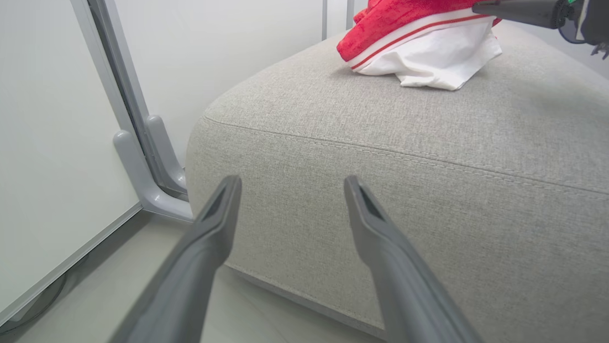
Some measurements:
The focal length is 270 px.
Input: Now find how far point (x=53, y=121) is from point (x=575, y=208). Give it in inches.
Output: about 25.2 in
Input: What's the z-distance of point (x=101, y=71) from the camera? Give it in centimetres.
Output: about 45.7 cm
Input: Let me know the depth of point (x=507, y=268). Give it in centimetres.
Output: about 21.4 cm
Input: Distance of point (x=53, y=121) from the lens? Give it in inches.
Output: about 16.0 in
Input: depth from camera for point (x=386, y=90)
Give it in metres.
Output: about 0.292 m
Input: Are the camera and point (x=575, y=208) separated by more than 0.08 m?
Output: yes
